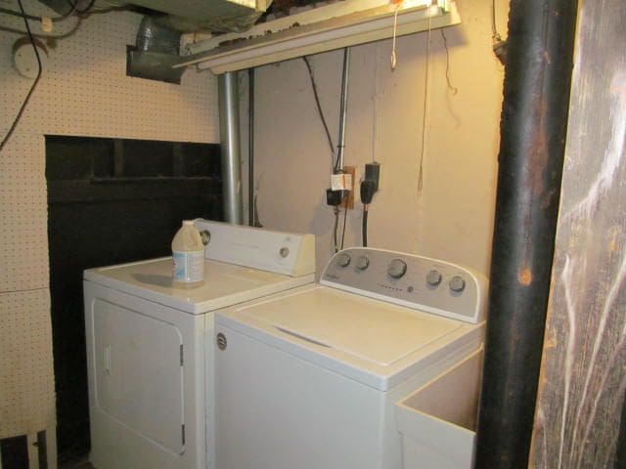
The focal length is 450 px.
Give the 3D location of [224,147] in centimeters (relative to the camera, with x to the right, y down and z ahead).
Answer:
(-46, -46, 237)

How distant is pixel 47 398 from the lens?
192 centimetres

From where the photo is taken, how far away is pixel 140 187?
2.14 metres

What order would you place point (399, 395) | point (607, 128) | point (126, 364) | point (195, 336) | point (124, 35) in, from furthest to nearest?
point (124, 35)
point (126, 364)
point (195, 336)
point (399, 395)
point (607, 128)

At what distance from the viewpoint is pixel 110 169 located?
205 cm

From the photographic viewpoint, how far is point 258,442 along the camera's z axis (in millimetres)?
1306

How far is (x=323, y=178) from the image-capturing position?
215 centimetres

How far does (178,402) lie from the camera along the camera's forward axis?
1487 mm

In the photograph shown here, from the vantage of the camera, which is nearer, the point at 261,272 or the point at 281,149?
the point at 261,272

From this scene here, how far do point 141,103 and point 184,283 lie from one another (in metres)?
0.98

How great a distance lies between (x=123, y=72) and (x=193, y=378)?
4.60 ft

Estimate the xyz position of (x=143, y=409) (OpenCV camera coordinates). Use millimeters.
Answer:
(-616, 638, 1642)

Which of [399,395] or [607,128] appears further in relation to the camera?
[399,395]

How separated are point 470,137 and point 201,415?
135cm

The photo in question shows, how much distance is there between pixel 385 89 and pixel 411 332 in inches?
41.8

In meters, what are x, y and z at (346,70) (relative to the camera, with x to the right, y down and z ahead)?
(0.15, -0.72, 1.98)

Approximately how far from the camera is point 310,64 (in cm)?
214

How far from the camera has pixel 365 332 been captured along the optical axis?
128 centimetres

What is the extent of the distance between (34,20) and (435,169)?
166cm

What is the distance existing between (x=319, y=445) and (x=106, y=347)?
1038mm

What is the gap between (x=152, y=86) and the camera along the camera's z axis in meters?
2.12

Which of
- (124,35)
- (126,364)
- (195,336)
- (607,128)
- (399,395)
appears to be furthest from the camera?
(124,35)

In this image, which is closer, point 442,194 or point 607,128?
point 607,128
